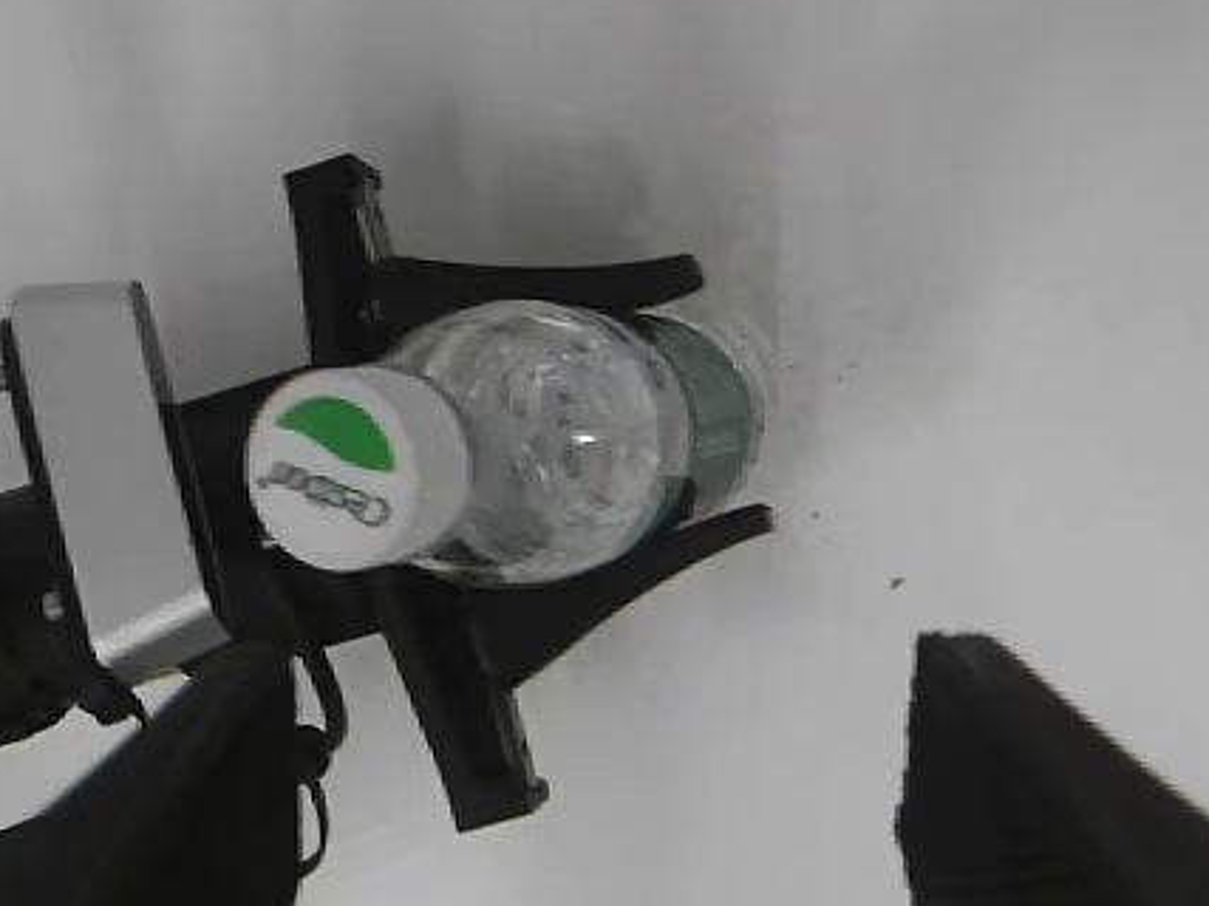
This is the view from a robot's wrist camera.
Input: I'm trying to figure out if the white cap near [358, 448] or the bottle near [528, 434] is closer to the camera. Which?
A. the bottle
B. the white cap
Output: B. the white cap
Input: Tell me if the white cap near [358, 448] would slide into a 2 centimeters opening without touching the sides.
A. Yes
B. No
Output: B. No
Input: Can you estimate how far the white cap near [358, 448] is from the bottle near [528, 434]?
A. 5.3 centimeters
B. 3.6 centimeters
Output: A. 5.3 centimeters
